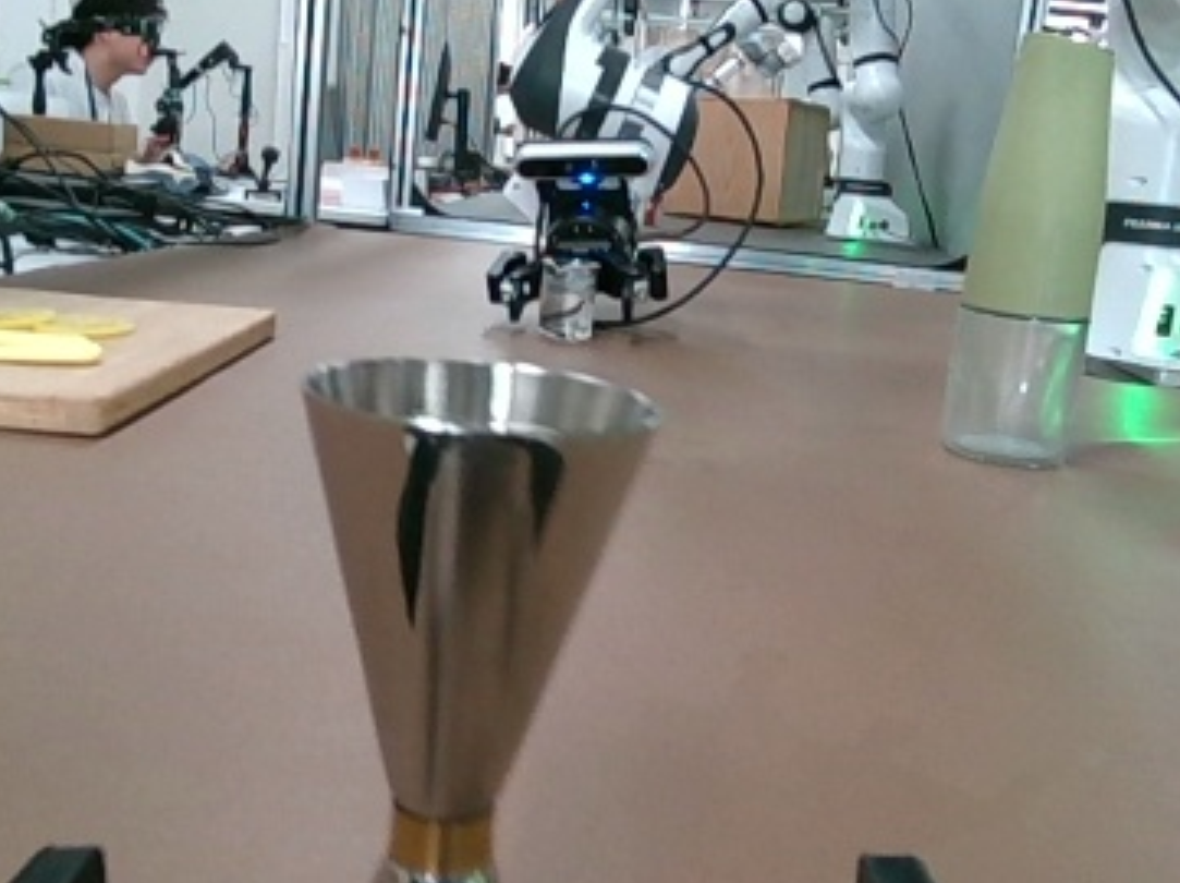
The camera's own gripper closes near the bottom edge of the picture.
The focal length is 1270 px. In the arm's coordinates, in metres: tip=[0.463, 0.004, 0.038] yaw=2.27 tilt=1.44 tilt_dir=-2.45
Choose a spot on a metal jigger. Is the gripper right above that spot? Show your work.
Metal jigger: pixel (472, 475)
Spot straight below the gripper: (487, 879)
Error right in the picture ≈ -0.005 m
Error up in the picture ≈ -0.012 m (as if seen from straight overhead; perspective puts the point's pixel above the landing spot)
Picture right, in the arm's axes = (cos(yaw), sin(yaw)) = (cos(2.27), sin(2.27)) = (-0.644, 0.765)
Picture up, in the arm's axes = (-sin(yaw), cos(yaw)) = (-0.765, -0.644)
Move = error right × picture right + error up × picture up = -0.005 × (-0.644, 0.765) + (-0.012) × (-0.765, -0.644) = (0.012, 0.004) m
New position = tip + move = (0.463, 0.004) + (0.012, 0.004) = (0.475, 0.008) m
Distance to move = √(0.012² + 0.004²) = 0.013 m
Lined up (within 0.02 m)? 0.013 < 0.02, so yes
